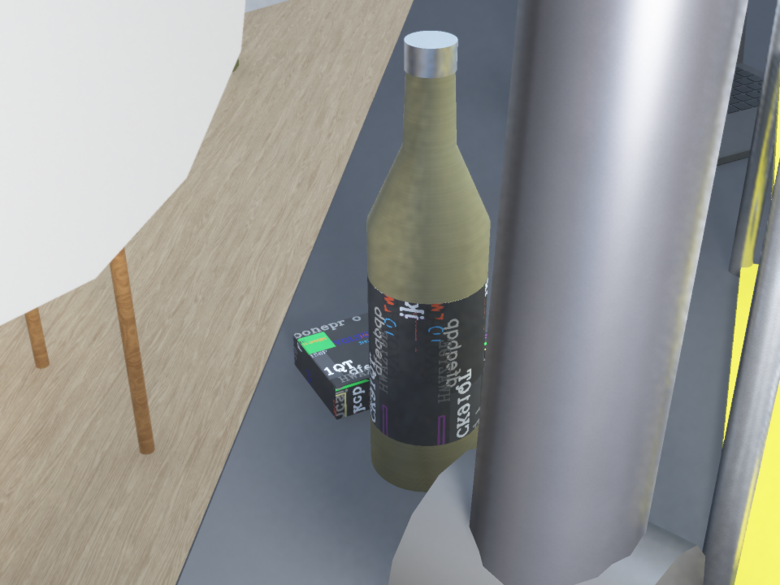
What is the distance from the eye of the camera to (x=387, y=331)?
0.691 m

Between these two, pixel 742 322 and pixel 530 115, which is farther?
pixel 742 322

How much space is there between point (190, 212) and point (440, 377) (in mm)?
2236

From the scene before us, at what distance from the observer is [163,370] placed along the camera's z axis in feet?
7.440

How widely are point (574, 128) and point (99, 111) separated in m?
0.231

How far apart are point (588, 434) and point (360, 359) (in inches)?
16.46

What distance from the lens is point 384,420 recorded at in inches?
28.77

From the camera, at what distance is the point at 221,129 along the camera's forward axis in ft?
10.819

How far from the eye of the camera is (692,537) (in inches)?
27.97

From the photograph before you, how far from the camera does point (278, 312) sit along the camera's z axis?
244.9 cm

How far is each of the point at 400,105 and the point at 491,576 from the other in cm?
91.6

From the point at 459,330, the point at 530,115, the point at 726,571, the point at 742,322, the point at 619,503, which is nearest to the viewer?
the point at 530,115

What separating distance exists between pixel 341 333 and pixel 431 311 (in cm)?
19.5

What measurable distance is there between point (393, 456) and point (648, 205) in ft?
1.312

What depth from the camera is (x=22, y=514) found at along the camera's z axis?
191.1 cm

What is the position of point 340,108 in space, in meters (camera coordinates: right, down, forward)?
(-0.154, -0.568, 3.430)

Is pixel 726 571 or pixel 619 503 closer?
pixel 619 503

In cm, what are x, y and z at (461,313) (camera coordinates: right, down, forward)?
(4.4, 1.3, 67.9)

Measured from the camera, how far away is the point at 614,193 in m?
0.371

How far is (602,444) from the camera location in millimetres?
422

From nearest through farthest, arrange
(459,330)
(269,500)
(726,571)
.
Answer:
(726,571), (459,330), (269,500)

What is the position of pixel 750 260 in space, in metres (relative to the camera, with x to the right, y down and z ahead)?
(0.316, -0.028, 0.974)

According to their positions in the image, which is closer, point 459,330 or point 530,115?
point 530,115
